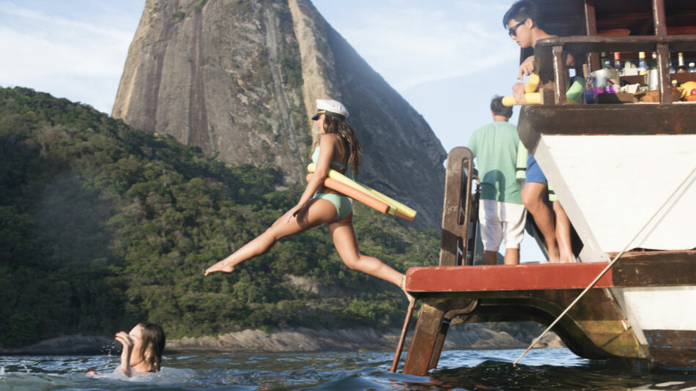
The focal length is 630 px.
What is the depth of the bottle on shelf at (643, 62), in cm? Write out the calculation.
Opposite edges: (643, 51), (643, 75)
True size ≈ 22.3 cm
Size in the image = 75 − 51 = 24 px
Distance = focal length × true size / size in the image = 630 × 22.3 / 24 = 585.4 cm
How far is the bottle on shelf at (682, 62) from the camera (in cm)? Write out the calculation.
Opposite edges: (681, 52), (681, 72)
True size ≈ 18.9 cm
Size in the image = 72 − 52 = 20 px
Distance = focal length × true size / size in the image = 630 × 18.9 / 20 = 595.4 cm
